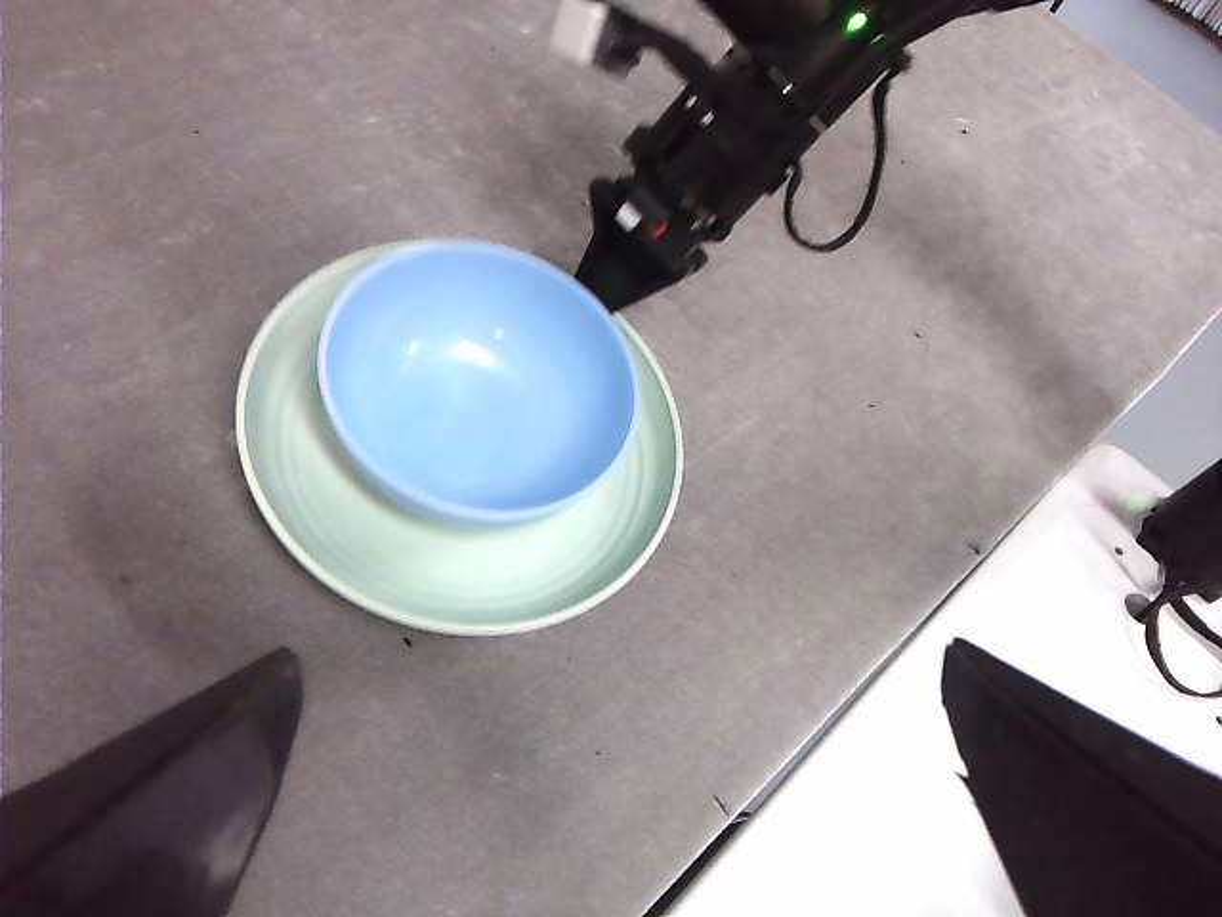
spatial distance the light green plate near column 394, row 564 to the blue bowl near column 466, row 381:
10.2 cm.
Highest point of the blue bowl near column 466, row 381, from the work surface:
7.9 cm.
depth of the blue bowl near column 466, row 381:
44.0 cm.
